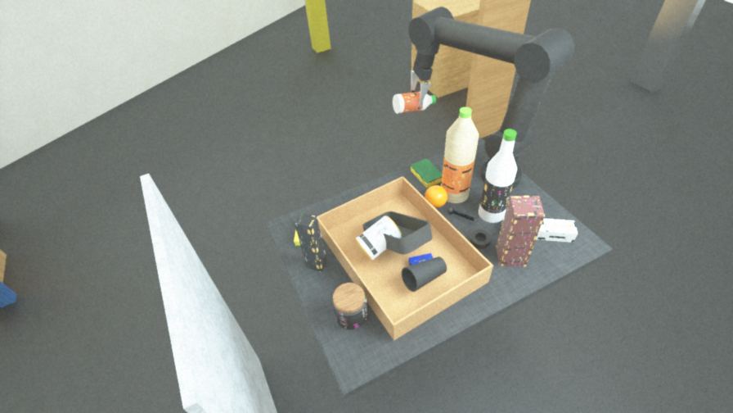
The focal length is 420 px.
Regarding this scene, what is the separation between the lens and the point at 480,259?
107.9 cm

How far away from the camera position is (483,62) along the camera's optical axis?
2.341 metres

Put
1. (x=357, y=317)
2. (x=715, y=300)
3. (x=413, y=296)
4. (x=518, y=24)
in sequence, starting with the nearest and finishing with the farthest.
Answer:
(x=357, y=317), (x=413, y=296), (x=715, y=300), (x=518, y=24)

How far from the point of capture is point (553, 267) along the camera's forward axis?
112.0 cm

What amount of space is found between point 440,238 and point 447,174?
191mm

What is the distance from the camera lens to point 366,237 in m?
1.105

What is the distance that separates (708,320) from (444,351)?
45.98 inches

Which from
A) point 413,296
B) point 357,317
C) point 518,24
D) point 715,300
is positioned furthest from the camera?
point 518,24

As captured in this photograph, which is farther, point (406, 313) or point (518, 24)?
point (518, 24)

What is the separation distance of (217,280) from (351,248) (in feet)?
3.922

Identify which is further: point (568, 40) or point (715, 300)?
point (715, 300)

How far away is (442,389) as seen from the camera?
169.1 centimetres

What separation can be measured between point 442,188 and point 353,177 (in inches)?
53.66

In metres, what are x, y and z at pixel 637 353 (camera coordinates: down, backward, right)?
(0.615, -1.744, 1.136)

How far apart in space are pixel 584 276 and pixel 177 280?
73.01 inches

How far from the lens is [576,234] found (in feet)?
3.763

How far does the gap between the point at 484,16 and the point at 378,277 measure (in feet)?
5.395

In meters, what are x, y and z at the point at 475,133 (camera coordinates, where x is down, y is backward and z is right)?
(-0.200, -1.137, 0.298)

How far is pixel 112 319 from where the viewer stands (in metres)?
2.005

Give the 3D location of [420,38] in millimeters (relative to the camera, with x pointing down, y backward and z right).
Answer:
(-515, -1282, 168)

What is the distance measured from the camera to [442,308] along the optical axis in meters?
1.046

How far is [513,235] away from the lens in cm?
103.6
